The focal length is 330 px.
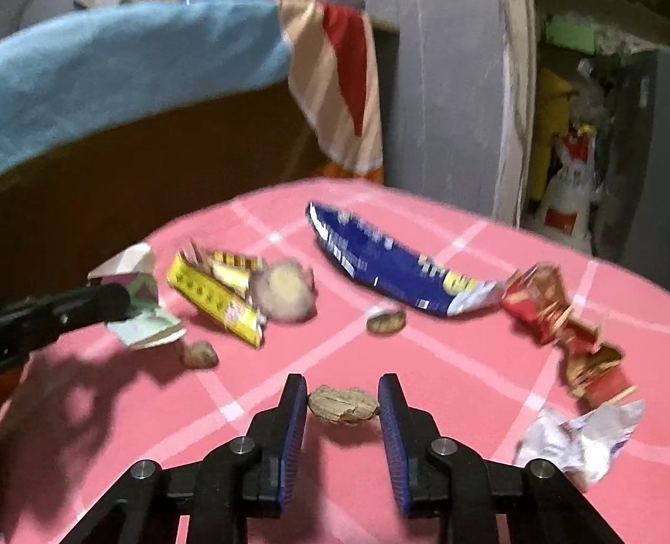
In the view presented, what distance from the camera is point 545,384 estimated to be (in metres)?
0.139

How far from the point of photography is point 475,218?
0.282m

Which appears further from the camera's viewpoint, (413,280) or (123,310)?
(413,280)

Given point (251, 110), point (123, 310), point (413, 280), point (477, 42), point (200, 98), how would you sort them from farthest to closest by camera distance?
point (477, 42) > point (251, 110) > point (200, 98) > point (413, 280) > point (123, 310)

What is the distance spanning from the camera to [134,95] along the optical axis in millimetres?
223

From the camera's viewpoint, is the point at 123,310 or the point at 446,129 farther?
the point at 446,129

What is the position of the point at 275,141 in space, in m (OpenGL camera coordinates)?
(-0.075, 0.167, -0.394)

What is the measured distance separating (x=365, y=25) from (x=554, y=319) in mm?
507

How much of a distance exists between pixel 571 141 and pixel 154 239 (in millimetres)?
1521

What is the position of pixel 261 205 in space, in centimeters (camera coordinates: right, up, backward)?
(-6.7, 6.2, -29.4)

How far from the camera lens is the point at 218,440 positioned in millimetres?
124

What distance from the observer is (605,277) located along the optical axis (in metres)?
0.201

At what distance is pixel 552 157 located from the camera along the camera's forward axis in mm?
1176

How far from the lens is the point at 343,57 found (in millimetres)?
410

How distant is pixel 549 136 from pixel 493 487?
1.537 metres

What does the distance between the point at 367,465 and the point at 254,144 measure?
362 millimetres

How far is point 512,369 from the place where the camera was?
0.151 meters

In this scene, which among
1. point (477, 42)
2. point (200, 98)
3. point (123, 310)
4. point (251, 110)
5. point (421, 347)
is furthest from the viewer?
point (477, 42)

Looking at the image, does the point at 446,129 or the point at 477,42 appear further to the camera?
the point at 446,129

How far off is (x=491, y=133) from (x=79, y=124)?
61.9 centimetres

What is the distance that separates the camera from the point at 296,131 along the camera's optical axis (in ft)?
1.356

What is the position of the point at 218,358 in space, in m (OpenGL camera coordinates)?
(-0.064, -0.046, -0.168)

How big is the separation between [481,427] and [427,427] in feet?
0.211
